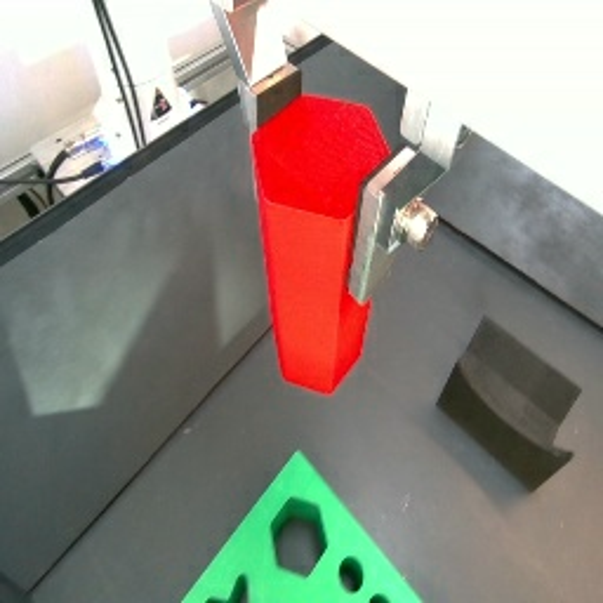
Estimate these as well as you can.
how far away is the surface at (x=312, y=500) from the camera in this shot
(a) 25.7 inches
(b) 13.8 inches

b

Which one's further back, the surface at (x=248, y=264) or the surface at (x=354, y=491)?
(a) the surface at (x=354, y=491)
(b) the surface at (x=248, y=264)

b

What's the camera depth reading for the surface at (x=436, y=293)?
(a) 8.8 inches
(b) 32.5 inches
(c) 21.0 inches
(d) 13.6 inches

c

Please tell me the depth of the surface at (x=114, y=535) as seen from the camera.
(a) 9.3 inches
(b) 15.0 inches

b

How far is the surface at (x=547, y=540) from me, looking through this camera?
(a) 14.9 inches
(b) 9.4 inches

a

